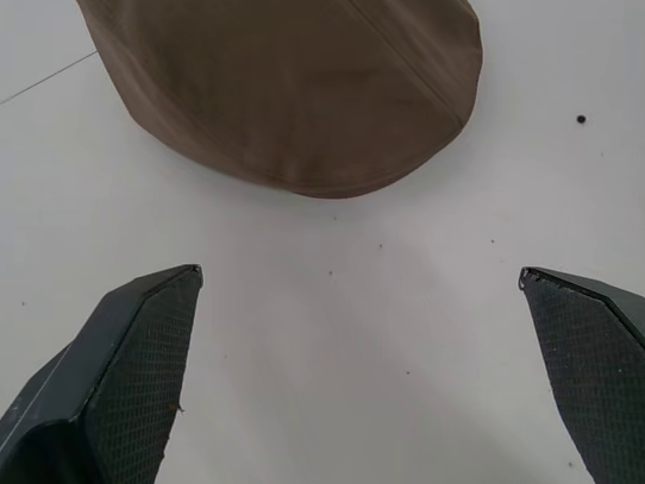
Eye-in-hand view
[request] How far back from the lens is point (562, 389)?
(A) 4.0 centimetres
(B) 1.8 centimetres
(C) 19.2 centimetres
(D) 8.8 centimetres
[reply] (D)
[request] Give the depth of the cap near (283, 64) relative to the camera.
(A) 37.5 centimetres
(B) 23.0 centimetres
[reply] (B)
[request] Give me the depth of point (121, 475).
(A) 12.7 centimetres
(B) 1.6 centimetres
(C) 3.2 centimetres
(D) 6.4 centimetres
[reply] (D)
[request] Does point (374, 102) appear closer to the camera than point (110, 398) in this picture?
(A) Yes
(B) No
[reply] (B)
[request] Looking at this photo, what's the depth of point (199, 156)?
(A) 13.6 centimetres
(B) 26.2 centimetres
[reply] (B)
